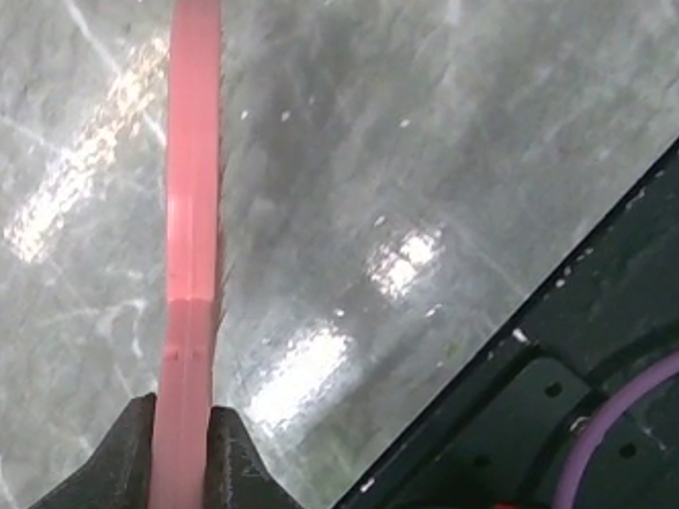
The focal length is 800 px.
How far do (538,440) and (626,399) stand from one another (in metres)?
0.038

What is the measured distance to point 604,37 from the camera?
1.013 ft

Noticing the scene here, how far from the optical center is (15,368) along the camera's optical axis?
320 mm

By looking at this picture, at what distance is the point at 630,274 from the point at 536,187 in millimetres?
50

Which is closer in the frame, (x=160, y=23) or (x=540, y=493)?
(x=160, y=23)

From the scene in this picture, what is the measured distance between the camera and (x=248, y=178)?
311 millimetres

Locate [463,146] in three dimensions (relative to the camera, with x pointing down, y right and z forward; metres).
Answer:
(-0.040, 0.045, 0.313)

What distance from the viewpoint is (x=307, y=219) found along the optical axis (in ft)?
1.034

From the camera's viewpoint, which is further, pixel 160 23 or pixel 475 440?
pixel 475 440

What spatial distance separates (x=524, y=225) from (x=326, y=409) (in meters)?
0.106

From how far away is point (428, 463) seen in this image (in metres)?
0.331

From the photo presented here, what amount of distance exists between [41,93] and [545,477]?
0.824 ft

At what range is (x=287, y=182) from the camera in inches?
12.29

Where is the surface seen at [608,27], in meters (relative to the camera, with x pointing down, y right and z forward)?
(-0.080, 0.094, 0.308)

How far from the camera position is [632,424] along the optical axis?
330 mm

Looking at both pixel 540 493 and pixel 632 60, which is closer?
pixel 632 60

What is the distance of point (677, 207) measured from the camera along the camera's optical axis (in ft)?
1.049

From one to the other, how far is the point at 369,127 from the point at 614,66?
8.9cm

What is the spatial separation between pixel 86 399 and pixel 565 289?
19.8cm

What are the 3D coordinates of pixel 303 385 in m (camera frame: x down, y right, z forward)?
(0.054, -0.015, 0.327)

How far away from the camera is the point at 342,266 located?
319 mm
